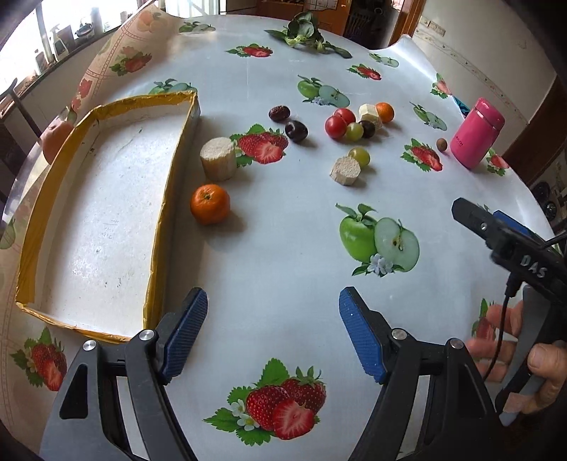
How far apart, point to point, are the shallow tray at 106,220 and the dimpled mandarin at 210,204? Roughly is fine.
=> Estimated: 127 mm.
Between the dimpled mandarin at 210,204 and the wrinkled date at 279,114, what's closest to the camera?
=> The dimpled mandarin is nearer the lens.
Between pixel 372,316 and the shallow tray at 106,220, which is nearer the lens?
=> Pixel 372,316.
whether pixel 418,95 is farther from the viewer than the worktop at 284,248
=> Yep
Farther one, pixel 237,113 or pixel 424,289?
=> pixel 237,113
